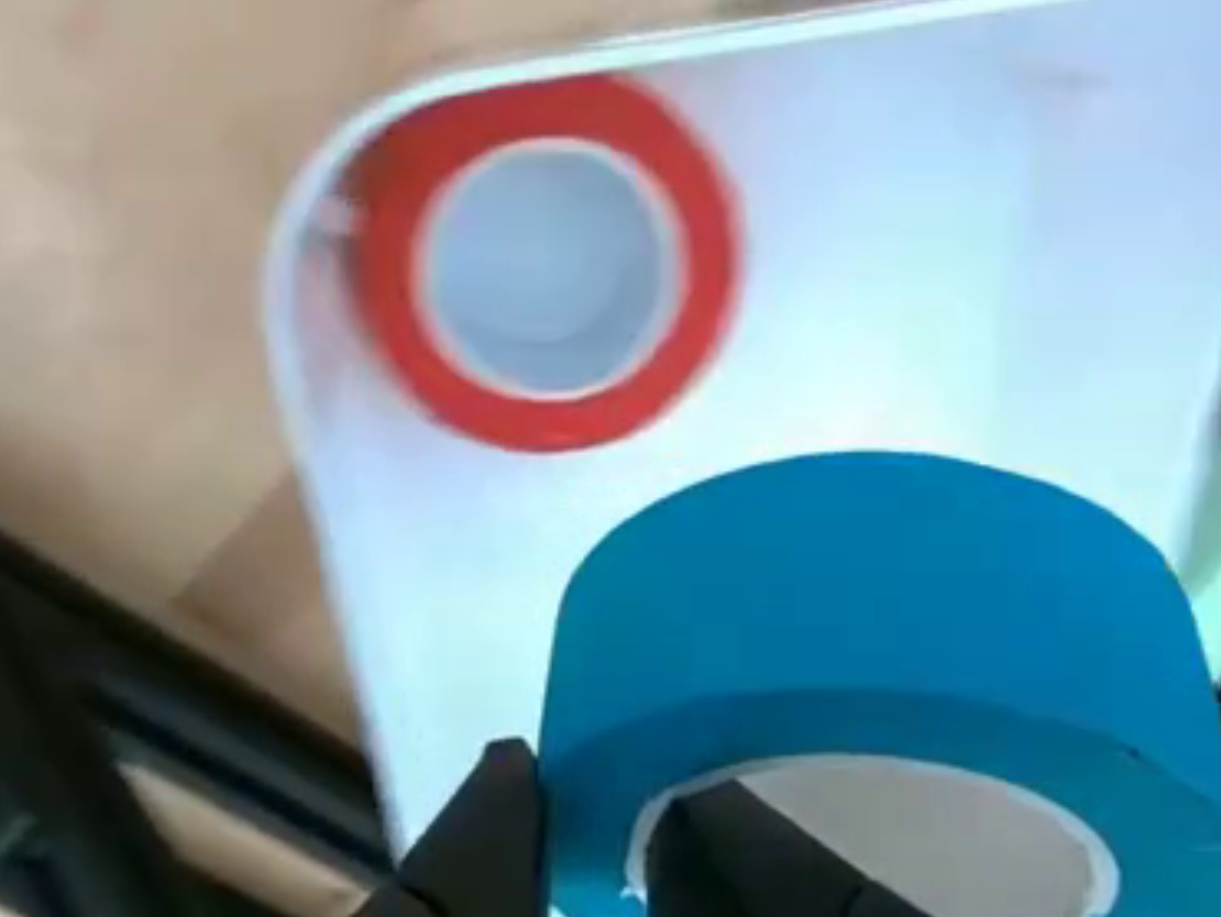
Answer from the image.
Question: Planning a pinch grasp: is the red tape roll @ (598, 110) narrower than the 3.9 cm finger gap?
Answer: no

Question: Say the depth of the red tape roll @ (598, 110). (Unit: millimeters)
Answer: 177 mm or so.

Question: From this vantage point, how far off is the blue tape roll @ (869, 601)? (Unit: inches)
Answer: It's 3.2 in away.

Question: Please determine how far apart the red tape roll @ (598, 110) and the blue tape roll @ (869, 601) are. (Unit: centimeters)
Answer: My estimate is 12.5 cm.

